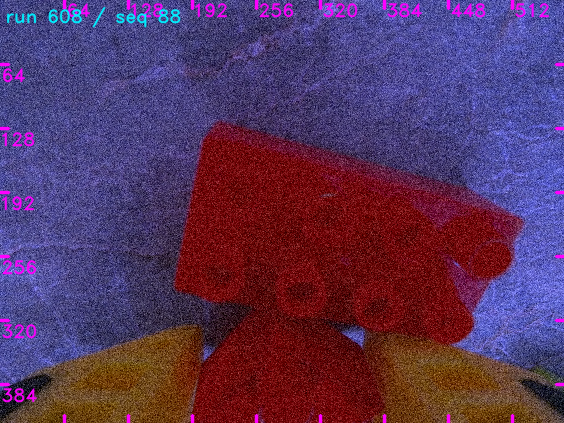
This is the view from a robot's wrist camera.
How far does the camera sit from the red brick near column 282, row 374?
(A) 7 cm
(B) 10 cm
(A)
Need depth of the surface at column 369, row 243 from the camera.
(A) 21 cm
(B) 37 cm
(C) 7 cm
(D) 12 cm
(C)
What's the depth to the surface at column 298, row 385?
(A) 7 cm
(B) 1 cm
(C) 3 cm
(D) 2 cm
(A)
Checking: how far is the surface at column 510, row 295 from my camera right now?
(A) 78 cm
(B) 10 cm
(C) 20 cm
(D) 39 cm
(B)
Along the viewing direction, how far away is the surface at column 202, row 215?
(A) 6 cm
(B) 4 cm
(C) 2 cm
(A)
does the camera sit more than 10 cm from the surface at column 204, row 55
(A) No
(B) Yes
(A)
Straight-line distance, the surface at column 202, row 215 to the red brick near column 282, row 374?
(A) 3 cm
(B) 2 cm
(A)
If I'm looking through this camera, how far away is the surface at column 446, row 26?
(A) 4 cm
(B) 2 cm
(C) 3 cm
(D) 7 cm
(D)
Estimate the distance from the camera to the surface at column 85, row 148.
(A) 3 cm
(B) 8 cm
(B)
